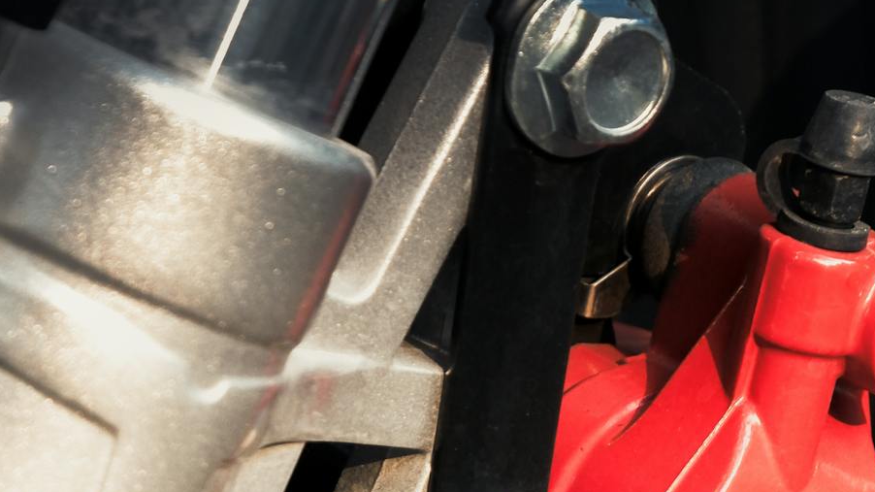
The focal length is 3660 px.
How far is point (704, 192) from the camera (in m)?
0.49
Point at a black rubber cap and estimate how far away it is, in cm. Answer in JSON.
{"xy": [830, 171], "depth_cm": 46.3}
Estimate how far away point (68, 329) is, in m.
0.41
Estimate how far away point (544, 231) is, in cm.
46.7
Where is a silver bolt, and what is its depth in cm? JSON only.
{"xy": [590, 66], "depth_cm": 45.3}
